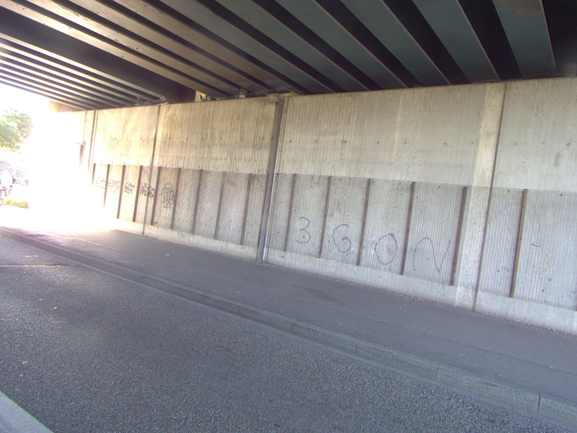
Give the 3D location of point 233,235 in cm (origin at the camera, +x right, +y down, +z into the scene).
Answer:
(-161, 54, 1061)

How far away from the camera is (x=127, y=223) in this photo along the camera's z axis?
1368 cm

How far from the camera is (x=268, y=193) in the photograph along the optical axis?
32.5ft

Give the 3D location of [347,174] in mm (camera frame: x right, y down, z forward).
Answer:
(1442, -979, 8662)

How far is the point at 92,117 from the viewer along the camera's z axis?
51.1ft

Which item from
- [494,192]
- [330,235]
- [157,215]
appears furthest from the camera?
[157,215]

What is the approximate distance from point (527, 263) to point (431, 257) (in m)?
1.75

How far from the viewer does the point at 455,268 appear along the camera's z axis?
23.3 ft

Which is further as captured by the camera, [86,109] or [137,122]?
[86,109]

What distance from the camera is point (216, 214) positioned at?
436 inches

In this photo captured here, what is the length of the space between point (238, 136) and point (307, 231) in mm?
3696

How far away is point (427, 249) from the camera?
747 centimetres

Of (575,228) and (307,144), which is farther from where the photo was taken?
(307,144)

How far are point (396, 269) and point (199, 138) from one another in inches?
295

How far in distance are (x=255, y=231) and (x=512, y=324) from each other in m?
6.54

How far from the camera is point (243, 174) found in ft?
34.6

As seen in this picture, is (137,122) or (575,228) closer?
(575,228)

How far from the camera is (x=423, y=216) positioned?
24.9 ft

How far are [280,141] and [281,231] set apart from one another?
7.98 feet

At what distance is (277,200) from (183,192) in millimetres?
3832

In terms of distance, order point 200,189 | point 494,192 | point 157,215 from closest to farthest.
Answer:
point 494,192, point 200,189, point 157,215

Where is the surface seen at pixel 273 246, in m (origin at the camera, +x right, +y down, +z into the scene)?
(-0.40, 0.80, 9.77)

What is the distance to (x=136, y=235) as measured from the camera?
13.2m
